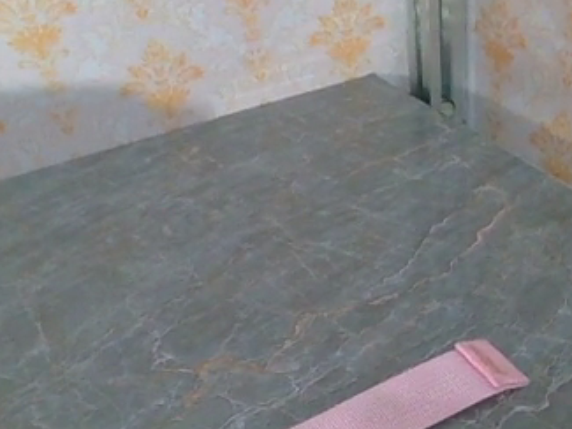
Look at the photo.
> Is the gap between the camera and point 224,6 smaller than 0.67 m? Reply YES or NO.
YES
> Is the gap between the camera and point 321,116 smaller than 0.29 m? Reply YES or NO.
NO
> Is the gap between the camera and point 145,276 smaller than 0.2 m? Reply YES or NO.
NO
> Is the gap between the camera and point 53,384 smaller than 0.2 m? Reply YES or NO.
NO
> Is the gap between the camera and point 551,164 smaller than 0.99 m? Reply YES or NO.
YES
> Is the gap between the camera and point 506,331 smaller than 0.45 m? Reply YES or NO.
YES
